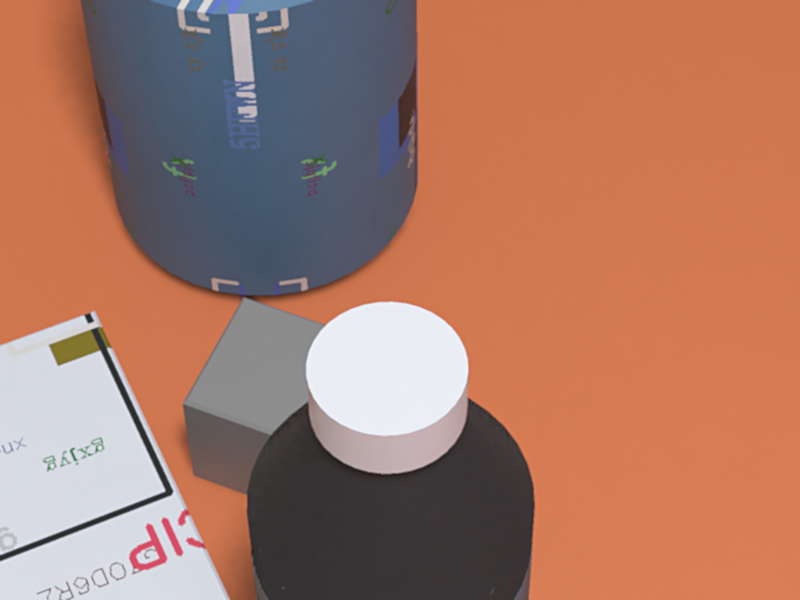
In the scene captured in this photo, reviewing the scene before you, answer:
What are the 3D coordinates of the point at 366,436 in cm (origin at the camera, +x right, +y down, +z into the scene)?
(-0.6, 2.5, 42.1)

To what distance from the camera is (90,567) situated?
0.516 meters

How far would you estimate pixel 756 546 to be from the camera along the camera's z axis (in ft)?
1.905

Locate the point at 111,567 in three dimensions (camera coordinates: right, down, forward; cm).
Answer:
(-6.4, 6.0, 51.6)

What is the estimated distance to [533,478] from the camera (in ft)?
1.946

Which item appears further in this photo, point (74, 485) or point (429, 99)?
point (429, 99)

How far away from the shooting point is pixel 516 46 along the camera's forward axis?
26.83 inches

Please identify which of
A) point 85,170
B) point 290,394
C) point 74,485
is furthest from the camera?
point 85,170

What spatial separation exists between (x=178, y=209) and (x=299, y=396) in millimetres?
66

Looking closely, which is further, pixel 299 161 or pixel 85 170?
pixel 85 170

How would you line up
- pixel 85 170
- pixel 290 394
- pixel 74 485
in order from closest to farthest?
pixel 74 485, pixel 290 394, pixel 85 170

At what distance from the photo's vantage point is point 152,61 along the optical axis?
554 mm

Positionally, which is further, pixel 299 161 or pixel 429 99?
pixel 429 99

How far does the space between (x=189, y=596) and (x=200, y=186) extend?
12.1cm

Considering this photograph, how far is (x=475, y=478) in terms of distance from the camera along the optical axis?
1.460 feet

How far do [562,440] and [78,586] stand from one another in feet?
0.477

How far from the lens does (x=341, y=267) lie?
0.621 metres

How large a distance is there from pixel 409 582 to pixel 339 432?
39mm

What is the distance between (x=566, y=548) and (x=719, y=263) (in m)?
0.100

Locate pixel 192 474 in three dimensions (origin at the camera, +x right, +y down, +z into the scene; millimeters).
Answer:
(-53, 45, 595)

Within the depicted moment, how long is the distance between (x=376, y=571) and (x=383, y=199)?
0.615ft

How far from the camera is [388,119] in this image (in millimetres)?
591

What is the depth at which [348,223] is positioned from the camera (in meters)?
0.608
